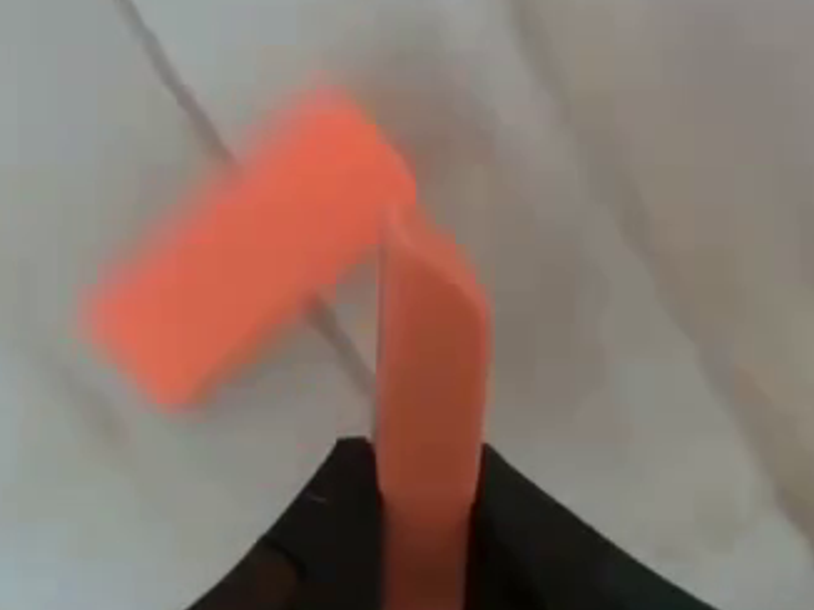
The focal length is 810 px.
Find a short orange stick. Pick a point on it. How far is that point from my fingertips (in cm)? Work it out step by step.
Where the fingertips would meet: pixel (414, 472), depth ≈ 10.9 cm
Short orange stick: pixel (431, 422), depth ≈ 8.5 cm
Ahead = object depth − fingertip depth = 8.5 − 10.9 = -2.4 cm
Right of the fingertips ≈ 0.0 cm
Down from the fingertips ≈ -0.9 cm
Distance = √(ahead² + right² + down²) = √((-2.4)² + 0.0² + (-0.9)²) = 2.6 cm
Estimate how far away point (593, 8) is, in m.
0.104
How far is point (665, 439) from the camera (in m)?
0.120
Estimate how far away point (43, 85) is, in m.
0.119
